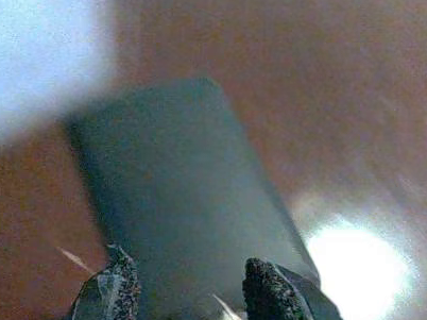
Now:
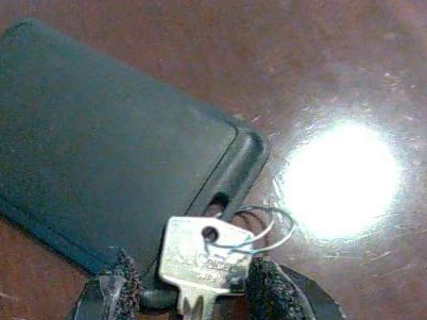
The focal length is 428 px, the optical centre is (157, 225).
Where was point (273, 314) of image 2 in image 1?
on the gripper
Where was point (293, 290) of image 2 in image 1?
on the gripper
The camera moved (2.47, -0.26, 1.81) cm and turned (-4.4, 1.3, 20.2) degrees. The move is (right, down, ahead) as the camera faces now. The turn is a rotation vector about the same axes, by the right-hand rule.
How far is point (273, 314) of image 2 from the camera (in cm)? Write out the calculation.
Same point in image 1: it moves with the camera, so can't triangulate
Estimated depth ≈ 8.4 cm
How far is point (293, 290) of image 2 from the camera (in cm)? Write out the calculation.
Same point in image 1: it moves with the camera, so can't triangulate
Estimated depth ≈ 8.4 cm
